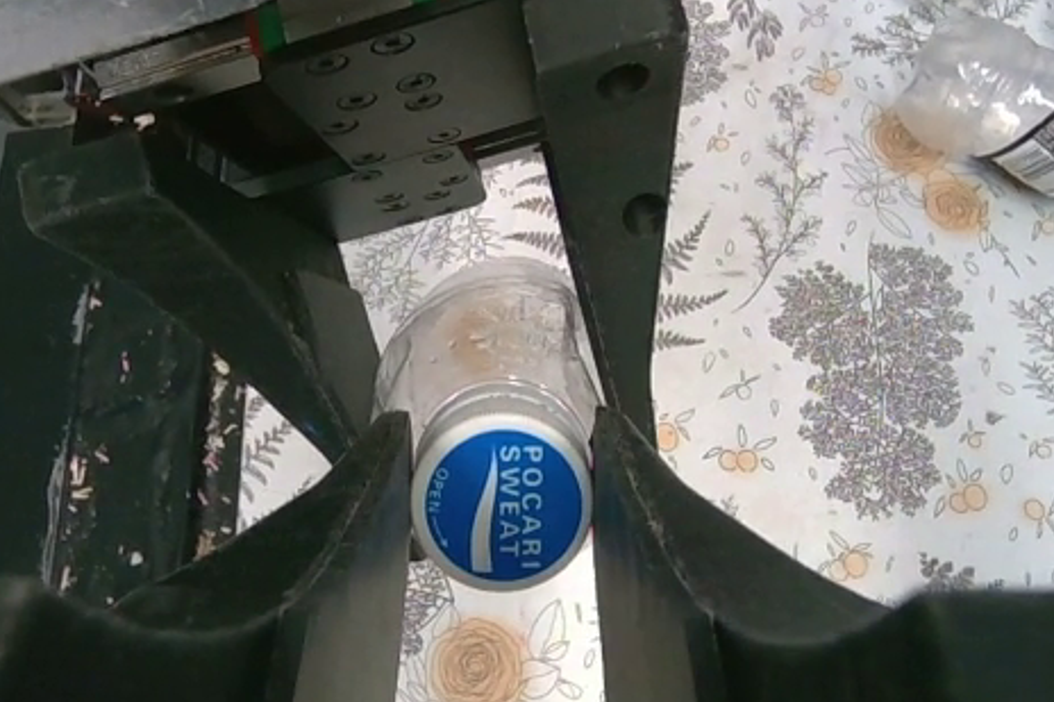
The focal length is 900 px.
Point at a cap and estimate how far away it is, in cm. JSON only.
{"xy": [500, 478], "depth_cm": 13.1}
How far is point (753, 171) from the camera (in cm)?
44.7
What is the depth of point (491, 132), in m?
0.187
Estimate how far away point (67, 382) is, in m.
0.440
